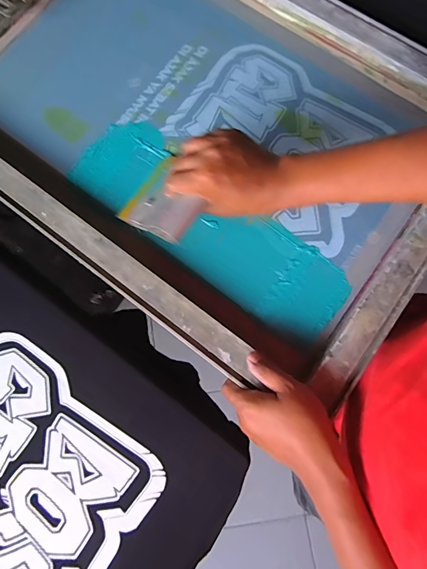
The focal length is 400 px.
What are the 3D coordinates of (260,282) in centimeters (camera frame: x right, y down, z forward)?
(5.5, -0.5, 47.0)

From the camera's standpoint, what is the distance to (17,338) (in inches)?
17.92

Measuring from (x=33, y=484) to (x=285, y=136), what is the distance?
49.5 cm

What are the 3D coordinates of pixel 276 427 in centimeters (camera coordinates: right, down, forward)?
(6.0, 13.3, 38.6)

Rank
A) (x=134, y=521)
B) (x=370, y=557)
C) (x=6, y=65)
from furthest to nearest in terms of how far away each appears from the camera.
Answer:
(x=6, y=65), (x=134, y=521), (x=370, y=557)

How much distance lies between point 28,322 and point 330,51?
0.523 meters

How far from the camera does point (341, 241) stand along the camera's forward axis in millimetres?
476

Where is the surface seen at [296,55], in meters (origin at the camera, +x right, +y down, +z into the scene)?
(0.113, -0.314, 0.524)

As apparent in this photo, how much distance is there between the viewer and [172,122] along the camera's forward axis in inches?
19.97

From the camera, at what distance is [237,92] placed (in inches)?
20.31

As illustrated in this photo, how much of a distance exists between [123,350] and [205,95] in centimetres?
34.5

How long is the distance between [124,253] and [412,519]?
1.150ft

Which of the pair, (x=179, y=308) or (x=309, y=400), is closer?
(x=309, y=400)

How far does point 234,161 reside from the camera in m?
0.370

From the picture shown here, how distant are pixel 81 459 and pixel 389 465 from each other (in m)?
0.304

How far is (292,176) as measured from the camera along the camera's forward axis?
1.236ft

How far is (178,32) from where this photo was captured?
0.538m

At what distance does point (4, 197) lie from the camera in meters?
0.461

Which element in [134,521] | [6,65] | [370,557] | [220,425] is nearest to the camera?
[370,557]

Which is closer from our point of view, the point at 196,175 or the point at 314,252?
the point at 196,175

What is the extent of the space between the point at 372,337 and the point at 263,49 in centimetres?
40.4

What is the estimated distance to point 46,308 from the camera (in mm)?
457

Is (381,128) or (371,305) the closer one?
(371,305)
